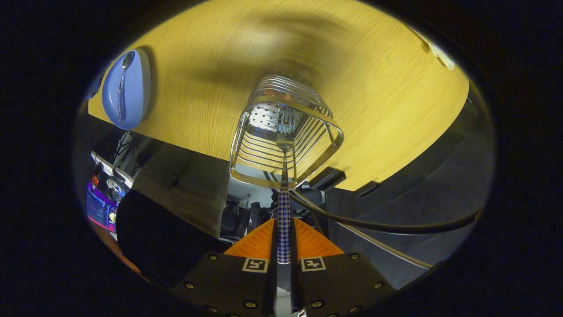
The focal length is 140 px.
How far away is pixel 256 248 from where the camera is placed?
3.29 inches

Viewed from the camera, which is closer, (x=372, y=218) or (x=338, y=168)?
(x=338, y=168)

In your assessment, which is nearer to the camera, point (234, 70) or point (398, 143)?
point (234, 70)

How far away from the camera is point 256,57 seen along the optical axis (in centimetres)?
12.2

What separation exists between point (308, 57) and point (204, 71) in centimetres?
13.2

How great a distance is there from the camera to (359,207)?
88.8 centimetres

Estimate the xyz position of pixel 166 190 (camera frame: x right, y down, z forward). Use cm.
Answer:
(-32.8, 8.2, 29.2)

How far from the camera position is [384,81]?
0.440 feet

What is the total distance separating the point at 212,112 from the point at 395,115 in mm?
297

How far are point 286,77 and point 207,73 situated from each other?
105 mm

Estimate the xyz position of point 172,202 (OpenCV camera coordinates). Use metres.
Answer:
(-0.295, 0.116, 0.281)

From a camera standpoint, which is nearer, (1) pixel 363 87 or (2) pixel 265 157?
(1) pixel 363 87

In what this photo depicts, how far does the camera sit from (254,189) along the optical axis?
70.74 inches

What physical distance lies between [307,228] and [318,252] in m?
0.04

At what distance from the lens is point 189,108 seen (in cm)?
17.2

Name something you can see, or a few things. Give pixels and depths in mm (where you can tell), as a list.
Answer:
- blue plate (134,88)
- black cable (387,226)
- yellow wooden table (374,88): 147 mm
- fork (284,211): 130 mm
- lit screen (100,209)
- wire cutlery holder (264,117)

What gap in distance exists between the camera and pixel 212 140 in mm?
234

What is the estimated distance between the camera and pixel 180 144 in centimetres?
23.5
